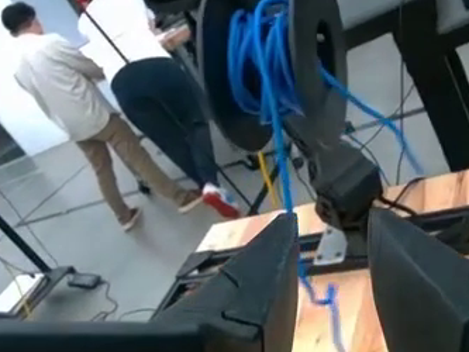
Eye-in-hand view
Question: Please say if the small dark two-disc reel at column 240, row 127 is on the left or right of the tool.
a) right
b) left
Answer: b)

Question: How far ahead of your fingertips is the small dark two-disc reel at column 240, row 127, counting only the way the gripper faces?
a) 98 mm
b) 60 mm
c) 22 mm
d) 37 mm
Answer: b)

